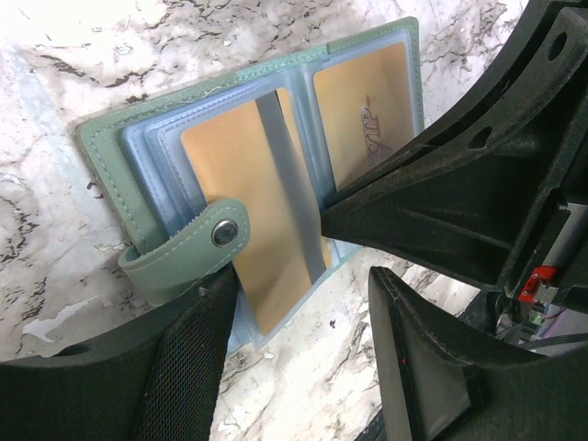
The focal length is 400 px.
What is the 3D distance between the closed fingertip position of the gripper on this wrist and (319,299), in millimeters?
58

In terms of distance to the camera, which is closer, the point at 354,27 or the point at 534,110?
the point at 534,110

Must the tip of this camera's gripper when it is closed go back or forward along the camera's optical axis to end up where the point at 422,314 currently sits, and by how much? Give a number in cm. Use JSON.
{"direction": "back", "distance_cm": 5.6}

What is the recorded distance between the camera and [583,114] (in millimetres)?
108

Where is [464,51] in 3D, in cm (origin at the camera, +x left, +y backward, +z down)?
(-10.9, -24.7, -10.8)

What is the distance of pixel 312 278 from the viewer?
18.2cm

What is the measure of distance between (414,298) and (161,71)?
108 mm

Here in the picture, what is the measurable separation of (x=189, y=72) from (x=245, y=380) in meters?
0.132

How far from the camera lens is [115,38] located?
0.125m

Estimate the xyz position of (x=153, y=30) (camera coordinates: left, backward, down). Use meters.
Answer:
(0.045, -0.131, -0.061)

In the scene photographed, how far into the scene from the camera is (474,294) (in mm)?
322

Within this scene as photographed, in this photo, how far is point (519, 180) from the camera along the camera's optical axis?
13.6 cm

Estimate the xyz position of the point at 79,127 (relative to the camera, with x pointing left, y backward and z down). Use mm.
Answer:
(64, -123, -28)

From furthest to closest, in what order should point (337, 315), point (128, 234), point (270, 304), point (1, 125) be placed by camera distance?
point (337, 315)
point (270, 304)
point (128, 234)
point (1, 125)

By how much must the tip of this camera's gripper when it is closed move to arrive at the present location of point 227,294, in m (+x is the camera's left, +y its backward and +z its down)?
(0.025, 0.015, 0.004)

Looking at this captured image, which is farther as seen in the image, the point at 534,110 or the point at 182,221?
the point at 182,221

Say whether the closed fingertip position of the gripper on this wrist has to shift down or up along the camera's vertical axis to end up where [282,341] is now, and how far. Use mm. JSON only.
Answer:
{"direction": "down", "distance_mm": 38}

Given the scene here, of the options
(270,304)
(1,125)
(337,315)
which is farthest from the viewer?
(337,315)

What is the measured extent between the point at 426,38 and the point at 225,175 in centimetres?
15.3

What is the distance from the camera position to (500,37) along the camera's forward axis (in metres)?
0.272

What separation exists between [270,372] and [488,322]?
24.6 cm

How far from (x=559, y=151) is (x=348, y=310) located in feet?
0.444

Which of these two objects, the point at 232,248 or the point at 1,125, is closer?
the point at 1,125

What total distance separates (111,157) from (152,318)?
0.059 metres

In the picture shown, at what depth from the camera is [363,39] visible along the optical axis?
0.588 feet

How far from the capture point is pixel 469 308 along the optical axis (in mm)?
320

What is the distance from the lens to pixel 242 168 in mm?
146
